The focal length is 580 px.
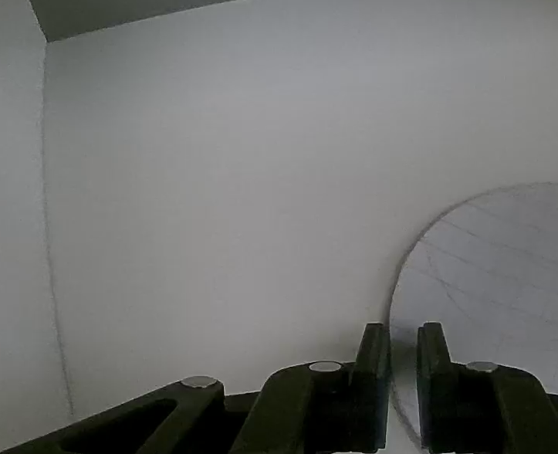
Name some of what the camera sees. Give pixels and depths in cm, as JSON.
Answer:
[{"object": "grey disc", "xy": [536, 286], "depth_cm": 16.3}]

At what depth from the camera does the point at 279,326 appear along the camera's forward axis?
0.566 feet

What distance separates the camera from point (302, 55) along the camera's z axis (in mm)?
213

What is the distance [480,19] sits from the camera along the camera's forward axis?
0.220 metres

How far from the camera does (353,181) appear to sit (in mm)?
191

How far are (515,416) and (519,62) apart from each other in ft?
0.574

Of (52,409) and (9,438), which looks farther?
(52,409)

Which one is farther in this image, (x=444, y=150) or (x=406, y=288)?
(x=444, y=150)

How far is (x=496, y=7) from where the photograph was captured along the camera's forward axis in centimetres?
22.4

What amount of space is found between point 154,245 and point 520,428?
0.440ft

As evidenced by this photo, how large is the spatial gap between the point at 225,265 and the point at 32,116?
90 mm

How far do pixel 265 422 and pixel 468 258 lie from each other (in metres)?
0.108

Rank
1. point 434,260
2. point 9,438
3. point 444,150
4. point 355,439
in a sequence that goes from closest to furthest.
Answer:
1. point 355,439
2. point 9,438
3. point 434,260
4. point 444,150

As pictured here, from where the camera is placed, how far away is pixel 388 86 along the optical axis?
0.206m

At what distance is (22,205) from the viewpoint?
0.171 metres

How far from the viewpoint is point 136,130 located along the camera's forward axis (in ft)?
0.659

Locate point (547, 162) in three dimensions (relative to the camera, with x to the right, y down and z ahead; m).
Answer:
(0.096, -0.023, 0.192)

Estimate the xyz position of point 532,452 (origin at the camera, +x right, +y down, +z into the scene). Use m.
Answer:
(0.032, 0.030, 0.067)
